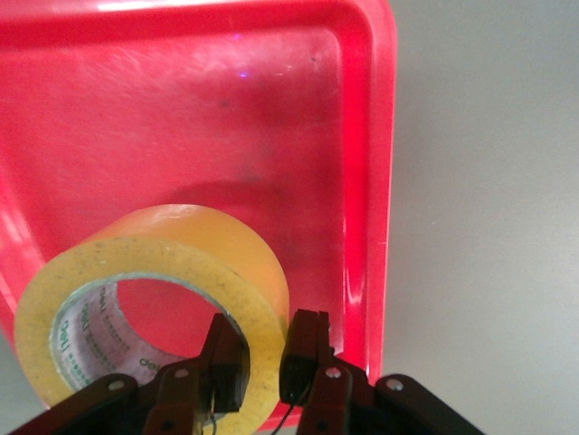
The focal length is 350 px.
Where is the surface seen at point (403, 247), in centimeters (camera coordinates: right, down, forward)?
(8.7, 2.2, 27.2)

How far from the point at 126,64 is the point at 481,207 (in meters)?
0.261

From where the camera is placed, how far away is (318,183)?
0.795ft

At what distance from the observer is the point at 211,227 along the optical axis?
139 millimetres

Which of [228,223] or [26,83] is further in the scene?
[26,83]

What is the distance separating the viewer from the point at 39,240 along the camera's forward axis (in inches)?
9.32

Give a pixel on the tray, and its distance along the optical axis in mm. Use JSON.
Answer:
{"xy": [226, 109], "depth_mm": 216}

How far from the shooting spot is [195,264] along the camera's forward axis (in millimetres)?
121

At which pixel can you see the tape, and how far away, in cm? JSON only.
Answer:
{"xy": [181, 245], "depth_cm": 11.8}

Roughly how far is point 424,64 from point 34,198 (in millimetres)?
264

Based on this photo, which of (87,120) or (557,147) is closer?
(87,120)

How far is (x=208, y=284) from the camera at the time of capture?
12.3 centimetres

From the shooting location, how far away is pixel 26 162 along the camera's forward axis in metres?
0.216

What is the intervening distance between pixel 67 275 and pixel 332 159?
0.167 m

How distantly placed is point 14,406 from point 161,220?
298 millimetres

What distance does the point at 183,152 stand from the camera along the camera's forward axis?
0.224m

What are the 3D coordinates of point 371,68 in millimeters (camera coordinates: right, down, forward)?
(44, -83, 191)

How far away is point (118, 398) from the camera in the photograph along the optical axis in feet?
0.329

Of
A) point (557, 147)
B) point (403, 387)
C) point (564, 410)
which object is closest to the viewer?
point (403, 387)
